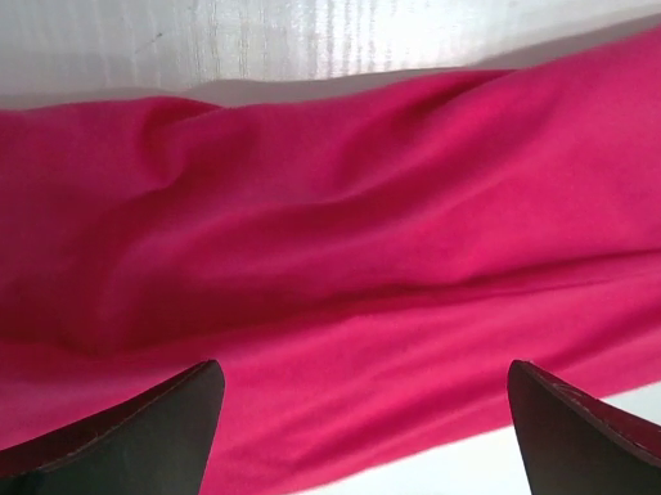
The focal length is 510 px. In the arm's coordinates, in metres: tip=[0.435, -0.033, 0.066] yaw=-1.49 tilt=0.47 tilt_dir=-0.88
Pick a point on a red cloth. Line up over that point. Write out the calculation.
Red cloth: pixel (369, 248)
Where the gripper would land: (315, 292)
Offset right in the picture ≈ 0.021 m
Offset up in the picture ≈ 0.013 m
Picture right, in the arm's axes = (cos(yaw), sin(yaw)) = (cos(-1.49), sin(-1.49)) = (0.081, -0.997)
Picture up, in the arm's axes = (-sin(yaw), cos(yaw)) = (0.997, 0.081)
Move = offset right · picture right + offset up · picture up = 0.021 · (0.081, -0.997) + 0.013 · (0.997, 0.081) = (0.015, -0.020) m
New position = tip + move = (0.435, -0.033) + (0.015, -0.020) = (0.450, -0.053) m
Length of the move = √(0.015² + (-0.020)²) = 0.025 m
Lined up before moving (within 0.02 m)? 0.025 ≥ 0.02, so no
